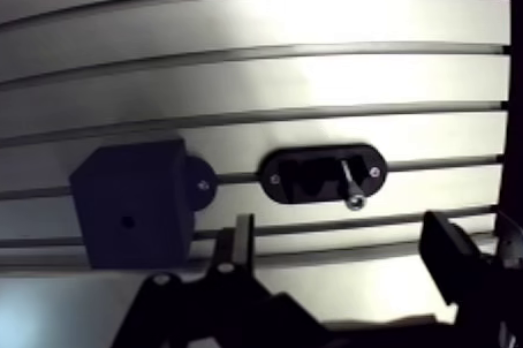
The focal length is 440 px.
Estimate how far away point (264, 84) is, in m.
0.336
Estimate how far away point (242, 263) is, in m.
0.135
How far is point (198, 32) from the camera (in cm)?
32.0
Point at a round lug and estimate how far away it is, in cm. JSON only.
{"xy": [199, 180], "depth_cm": 35.2}
